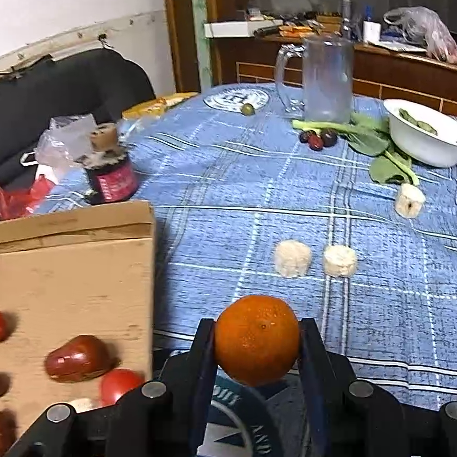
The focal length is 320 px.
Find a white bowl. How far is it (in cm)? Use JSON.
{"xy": [443, 150], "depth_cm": 35.6}
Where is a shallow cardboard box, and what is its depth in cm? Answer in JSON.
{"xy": [63, 275], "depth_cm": 25.7}
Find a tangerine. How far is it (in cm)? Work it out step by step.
Pixel: (256, 332)
Edges: (214, 340), (299, 340)
Size in pixels = 299 - 214 = 85 px
Real size ≈ 2.9 cm
Depth = focal length · real size / size in pixels = 320 · 2.9 / 85 = 10.9 cm
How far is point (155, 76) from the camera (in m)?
1.46
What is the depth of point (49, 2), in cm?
85.2
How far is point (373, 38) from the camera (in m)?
0.88
